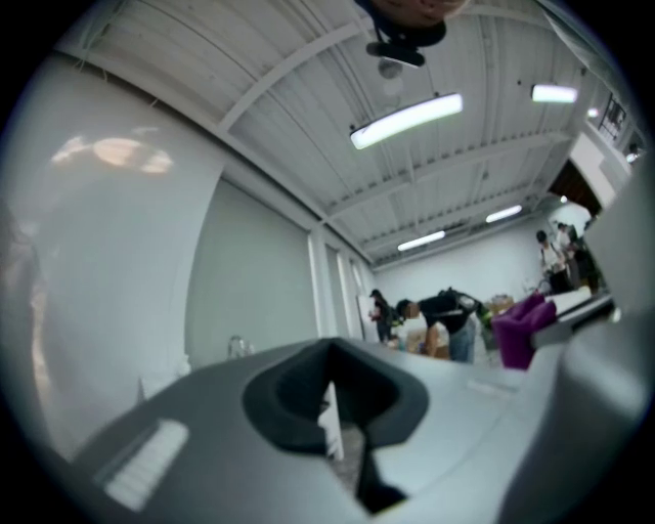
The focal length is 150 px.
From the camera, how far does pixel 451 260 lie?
3839 mm

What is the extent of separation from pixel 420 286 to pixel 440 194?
8.756 ft

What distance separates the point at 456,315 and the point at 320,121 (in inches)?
93.11

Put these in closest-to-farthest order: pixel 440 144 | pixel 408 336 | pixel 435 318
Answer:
pixel 435 318 < pixel 440 144 < pixel 408 336

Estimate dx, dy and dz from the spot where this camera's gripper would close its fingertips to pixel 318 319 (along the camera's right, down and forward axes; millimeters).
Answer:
(-160, 747, 1937)

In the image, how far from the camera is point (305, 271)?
7.161ft

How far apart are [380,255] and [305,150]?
12.519 feet

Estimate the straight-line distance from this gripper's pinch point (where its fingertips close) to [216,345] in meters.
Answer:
1.264

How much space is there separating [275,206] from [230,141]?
37.51 inches

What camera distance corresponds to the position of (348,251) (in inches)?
142.54

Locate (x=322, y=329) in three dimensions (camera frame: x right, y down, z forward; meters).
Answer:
(-0.093, 0.909, 1.982)

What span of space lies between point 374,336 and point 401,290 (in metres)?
1.823

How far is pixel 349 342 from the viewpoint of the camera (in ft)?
0.321

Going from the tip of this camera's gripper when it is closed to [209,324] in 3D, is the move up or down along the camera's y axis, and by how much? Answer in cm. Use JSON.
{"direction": "down", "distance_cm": 40.1}

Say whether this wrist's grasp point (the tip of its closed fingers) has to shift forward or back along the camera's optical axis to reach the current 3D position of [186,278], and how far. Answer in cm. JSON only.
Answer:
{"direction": "forward", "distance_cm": 64.1}

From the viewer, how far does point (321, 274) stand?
2248 millimetres

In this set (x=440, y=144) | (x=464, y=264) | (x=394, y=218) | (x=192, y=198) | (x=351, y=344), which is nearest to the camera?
(x=351, y=344)

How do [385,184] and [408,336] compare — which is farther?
[408,336]

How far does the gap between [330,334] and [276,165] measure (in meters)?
2.276

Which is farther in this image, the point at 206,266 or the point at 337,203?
the point at 337,203

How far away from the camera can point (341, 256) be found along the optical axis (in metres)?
3.369

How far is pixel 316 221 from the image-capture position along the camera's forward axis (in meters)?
2.505

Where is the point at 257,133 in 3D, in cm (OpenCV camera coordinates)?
(-77.4, -137.8, 126.8)

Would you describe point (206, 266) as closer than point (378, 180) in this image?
Yes

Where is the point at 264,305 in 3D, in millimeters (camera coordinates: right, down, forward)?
(-634, 423, 1400)

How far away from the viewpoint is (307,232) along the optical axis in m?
2.566

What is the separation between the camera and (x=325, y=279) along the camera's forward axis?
229.3cm
